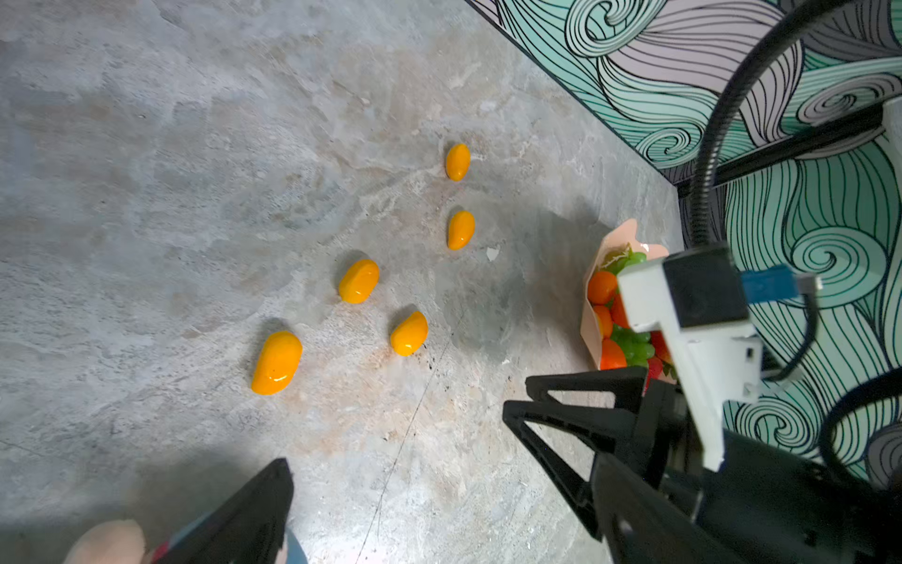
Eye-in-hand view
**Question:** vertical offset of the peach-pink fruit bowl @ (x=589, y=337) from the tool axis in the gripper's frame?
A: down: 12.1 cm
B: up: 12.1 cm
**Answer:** A

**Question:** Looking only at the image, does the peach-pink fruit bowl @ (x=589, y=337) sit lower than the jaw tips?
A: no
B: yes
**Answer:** A

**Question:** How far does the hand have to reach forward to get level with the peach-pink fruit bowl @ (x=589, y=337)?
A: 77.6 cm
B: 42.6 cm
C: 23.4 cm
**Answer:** C

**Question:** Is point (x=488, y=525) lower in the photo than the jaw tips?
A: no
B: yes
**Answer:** B

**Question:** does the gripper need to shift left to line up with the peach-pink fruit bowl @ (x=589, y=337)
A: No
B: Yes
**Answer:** A

